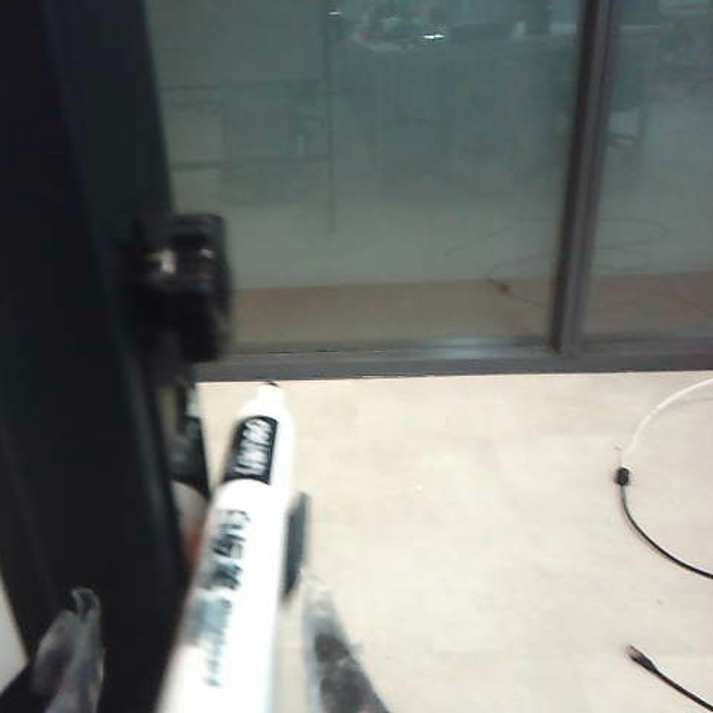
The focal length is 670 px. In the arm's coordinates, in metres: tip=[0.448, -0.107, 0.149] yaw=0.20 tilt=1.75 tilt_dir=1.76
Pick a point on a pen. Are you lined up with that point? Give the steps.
Pen: pixel (233, 565)
Where the gripper would land, going straight down: (201, 618)
Gap right in the image ≈ 0.004 m
Gap up in the image ≈ 0.011 m
Image right, in the arm's axes = (cos(yaw), sin(yaw)) = (cos(0.20), sin(0.20)) = (0.980, 0.199)
Image up, in the arm's axes = (-sin(yaw), cos(yaw)) = (-0.199, 0.980)
Move = gap right × image right + gap up × image up = 0.004 × (0.980, 0.199) + 0.011 × (-0.199, 0.980) = (0.002, 0.012) m
Goal = tip + move = (0.448, -0.107) + (0.002, 0.012) = (0.450, -0.095) m
Distance to move = √(0.002² + 0.012²) = 0.012 m
Lined up (within 0.02 m)? 0.012 < 0.02, so yes
